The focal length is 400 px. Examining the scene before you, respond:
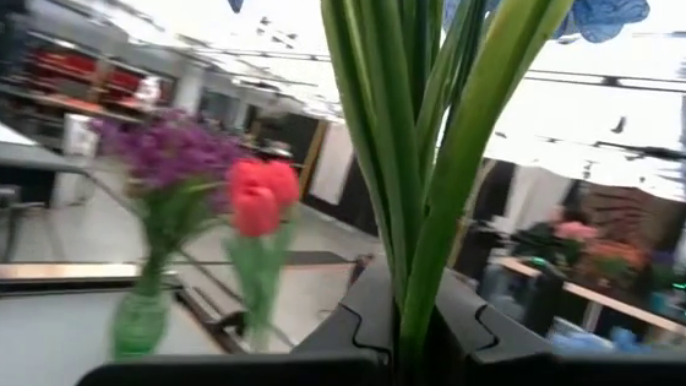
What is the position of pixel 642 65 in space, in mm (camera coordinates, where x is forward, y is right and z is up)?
(3399, 2680, 1142)

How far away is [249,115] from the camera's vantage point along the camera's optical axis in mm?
5105

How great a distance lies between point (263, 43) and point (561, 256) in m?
4.13

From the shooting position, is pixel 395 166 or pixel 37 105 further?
pixel 37 105

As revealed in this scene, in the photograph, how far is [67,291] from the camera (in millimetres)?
674

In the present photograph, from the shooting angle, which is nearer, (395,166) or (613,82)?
(395,166)

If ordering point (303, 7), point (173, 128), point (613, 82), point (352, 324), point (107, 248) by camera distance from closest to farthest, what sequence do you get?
point (352, 324) < point (173, 128) < point (107, 248) < point (613, 82) < point (303, 7)

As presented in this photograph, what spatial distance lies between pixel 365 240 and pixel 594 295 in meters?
3.58

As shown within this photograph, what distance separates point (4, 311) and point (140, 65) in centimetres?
496.6

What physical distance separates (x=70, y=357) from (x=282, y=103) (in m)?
4.82

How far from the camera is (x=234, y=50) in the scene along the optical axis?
16.598 feet

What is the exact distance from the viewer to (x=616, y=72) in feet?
11.59

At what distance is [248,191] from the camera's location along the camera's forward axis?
1.188 ft

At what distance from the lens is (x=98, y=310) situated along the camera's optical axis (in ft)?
2.12

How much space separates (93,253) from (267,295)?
118.23 inches

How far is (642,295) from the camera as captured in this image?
98.17 inches

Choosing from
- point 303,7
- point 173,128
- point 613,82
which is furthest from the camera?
point 303,7

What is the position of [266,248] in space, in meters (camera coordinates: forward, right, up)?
(0.359, -0.068, -0.050)

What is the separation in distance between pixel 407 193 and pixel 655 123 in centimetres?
465.0

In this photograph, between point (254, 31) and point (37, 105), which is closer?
point (37, 105)

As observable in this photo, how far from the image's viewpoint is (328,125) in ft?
17.26

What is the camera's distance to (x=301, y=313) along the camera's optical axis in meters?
2.96

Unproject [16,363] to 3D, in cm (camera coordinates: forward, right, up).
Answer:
(48.9, -39.5, -20.6)
